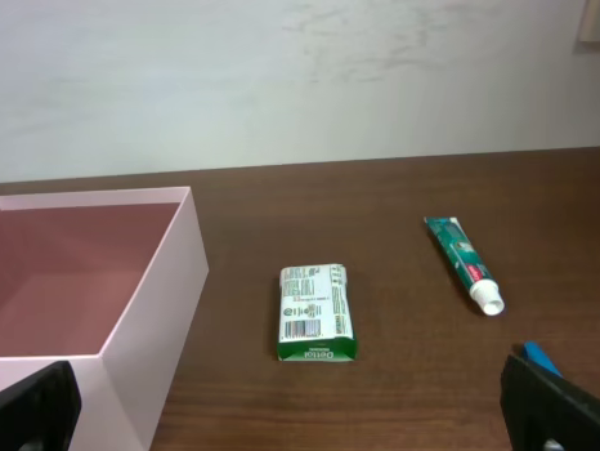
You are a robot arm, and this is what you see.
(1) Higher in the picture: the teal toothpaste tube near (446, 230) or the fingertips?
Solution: the teal toothpaste tube near (446, 230)
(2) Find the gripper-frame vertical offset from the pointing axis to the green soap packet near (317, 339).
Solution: 4.7 in down
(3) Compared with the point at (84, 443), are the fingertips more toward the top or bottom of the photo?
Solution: top
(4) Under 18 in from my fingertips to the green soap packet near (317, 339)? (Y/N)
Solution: Y
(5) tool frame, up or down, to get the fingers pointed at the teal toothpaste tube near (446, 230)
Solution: down
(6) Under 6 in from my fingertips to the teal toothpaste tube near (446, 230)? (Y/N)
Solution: N
